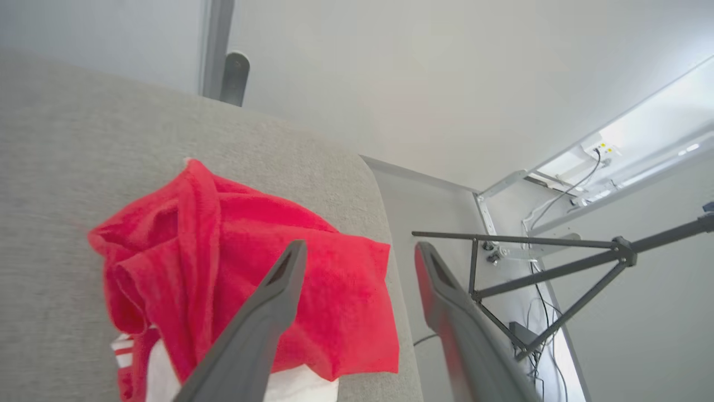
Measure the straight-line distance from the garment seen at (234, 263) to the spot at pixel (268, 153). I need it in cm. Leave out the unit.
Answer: 16
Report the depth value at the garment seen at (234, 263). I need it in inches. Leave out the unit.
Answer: 8
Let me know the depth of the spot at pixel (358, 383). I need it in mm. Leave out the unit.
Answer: 234
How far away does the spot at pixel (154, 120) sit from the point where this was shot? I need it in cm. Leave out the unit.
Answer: 26
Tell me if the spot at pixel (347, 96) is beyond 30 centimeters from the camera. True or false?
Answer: true
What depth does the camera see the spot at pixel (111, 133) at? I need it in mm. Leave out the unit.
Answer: 235
